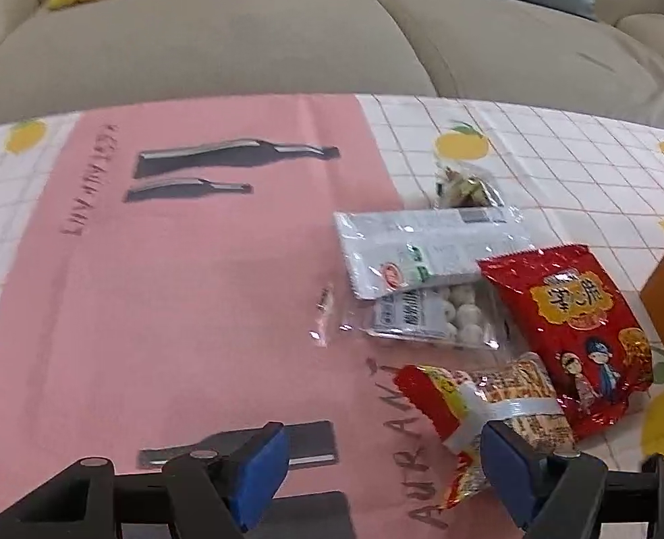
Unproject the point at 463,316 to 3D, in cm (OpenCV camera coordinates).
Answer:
(7.8, 2.7, 29.0)

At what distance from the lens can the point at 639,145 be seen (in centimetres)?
53.5

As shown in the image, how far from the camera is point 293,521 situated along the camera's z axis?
0.685 feet

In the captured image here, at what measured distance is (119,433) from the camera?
233mm

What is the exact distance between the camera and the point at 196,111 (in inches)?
18.59

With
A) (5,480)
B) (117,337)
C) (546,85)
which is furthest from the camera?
(546,85)

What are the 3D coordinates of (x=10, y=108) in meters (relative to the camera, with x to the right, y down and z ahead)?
(-0.382, -0.195, 0.485)

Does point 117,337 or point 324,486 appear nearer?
point 324,486

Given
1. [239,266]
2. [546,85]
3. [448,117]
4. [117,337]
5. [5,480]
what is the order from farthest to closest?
[546,85]
[448,117]
[239,266]
[117,337]
[5,480]

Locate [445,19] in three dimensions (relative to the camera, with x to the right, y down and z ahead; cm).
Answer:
(17.8, -42.4, 75.7)

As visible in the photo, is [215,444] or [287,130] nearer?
[215,444]

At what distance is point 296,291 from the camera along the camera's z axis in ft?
1.02

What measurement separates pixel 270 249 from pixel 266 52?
1.182 feet

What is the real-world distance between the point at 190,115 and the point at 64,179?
0.14m

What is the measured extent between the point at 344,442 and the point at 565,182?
34.0 cm

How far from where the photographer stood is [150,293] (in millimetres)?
300

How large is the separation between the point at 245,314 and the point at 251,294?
0.052ft

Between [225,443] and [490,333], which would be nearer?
[225,443]

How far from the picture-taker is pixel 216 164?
40.2 centimetres

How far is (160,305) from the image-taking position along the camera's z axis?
0.29 metres

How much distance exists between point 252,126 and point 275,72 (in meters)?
0.14

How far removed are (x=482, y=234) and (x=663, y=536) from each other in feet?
0.89

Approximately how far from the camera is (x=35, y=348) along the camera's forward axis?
0.863 ft
